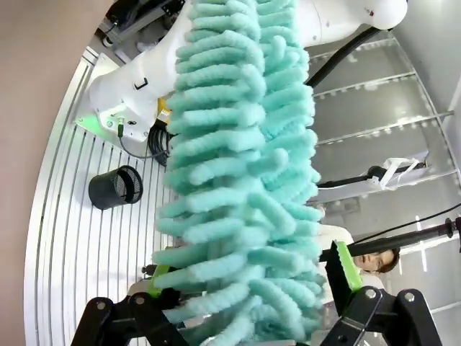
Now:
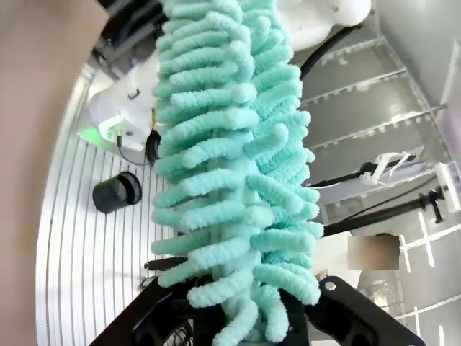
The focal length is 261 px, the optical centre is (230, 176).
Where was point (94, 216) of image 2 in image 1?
[89, 212]
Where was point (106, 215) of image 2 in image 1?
[102, 211]
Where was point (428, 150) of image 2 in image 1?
[431, 155]
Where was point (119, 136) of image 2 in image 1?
[120, 125]
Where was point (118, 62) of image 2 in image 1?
[123, 45]
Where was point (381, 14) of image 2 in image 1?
hidden
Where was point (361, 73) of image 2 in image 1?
[370, 72]
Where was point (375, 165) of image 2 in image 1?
[384, 170]
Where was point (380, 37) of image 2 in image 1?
[391, 38]
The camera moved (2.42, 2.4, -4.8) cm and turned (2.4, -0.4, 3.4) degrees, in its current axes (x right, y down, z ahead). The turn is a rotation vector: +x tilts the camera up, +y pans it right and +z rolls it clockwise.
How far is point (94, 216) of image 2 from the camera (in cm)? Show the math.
In image 1: (89, 212)
Lens distortion: too large to triangulate
Depth ~ 55.8 cm
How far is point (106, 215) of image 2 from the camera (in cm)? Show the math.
In image 1: (102, 211)
Lens distortion: too large to triangulate
Depth ~ 59.4 cm
